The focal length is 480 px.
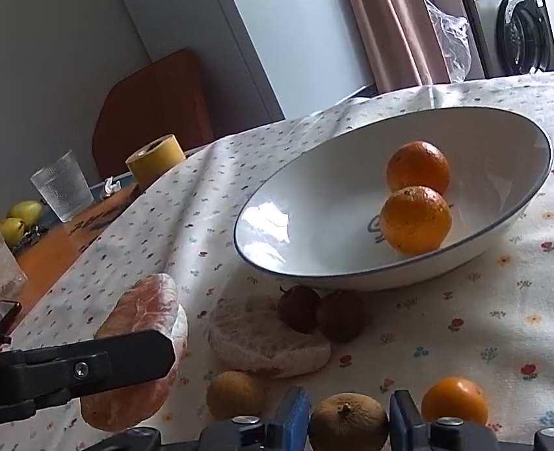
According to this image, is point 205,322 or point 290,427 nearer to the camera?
point 290,427

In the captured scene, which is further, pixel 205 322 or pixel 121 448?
pixel 205 322

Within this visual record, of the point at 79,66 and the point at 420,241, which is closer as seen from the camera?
the point at 420,241

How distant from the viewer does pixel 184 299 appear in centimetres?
34.2

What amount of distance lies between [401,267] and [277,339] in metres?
0.076

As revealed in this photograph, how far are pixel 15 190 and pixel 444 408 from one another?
1428 mm

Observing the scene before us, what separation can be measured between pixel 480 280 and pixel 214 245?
232 millimetres

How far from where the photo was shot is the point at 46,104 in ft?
4.325

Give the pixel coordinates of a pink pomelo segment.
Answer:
(142,310)

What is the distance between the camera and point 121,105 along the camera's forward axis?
4.487ft

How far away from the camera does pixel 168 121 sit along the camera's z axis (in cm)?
125.4

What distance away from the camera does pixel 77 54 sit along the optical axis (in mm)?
1347

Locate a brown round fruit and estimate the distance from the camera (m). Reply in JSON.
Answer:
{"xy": [348, 430], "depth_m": 0.115}

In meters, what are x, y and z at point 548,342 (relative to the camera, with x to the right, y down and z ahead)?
(0.115, 0.048, 0.178)

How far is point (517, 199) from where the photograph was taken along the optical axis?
0.241m

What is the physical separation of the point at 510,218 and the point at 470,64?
1512mm

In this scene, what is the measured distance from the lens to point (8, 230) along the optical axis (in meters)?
0.822

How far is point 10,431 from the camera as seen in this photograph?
0.305 meters

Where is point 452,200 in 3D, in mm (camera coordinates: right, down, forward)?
(113, -18, 301)
